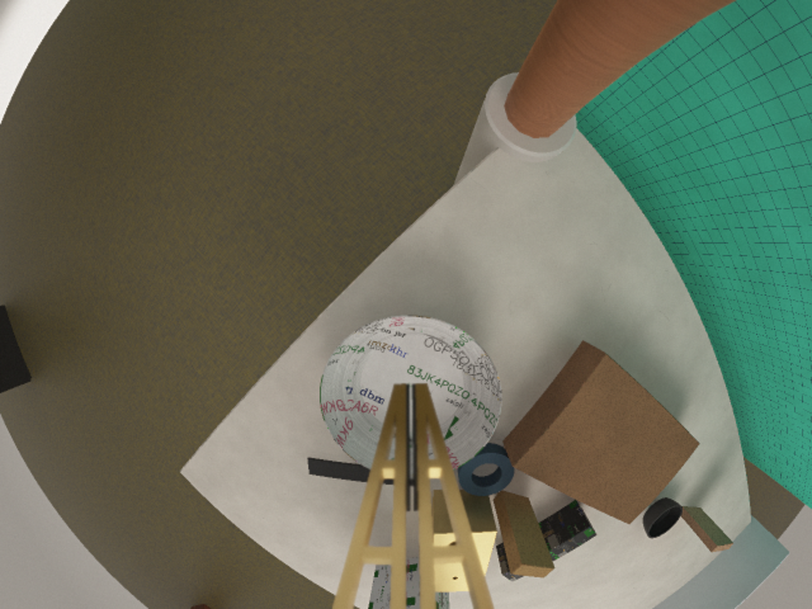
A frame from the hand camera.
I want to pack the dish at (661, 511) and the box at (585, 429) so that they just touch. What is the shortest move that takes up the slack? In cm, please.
8
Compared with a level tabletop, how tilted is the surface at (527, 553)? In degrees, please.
90
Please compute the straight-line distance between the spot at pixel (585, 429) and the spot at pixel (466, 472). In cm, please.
12
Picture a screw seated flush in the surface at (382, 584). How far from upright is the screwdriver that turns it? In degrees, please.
90
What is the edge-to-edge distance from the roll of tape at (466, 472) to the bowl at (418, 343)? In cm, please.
3
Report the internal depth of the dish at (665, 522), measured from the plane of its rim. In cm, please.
2
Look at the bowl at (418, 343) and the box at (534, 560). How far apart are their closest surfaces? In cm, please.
9
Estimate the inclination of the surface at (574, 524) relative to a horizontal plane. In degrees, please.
90
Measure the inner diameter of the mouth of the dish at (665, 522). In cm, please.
6
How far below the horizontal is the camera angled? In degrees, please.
81
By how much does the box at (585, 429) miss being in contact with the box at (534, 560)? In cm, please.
5
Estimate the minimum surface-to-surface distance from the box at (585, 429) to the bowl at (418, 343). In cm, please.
4
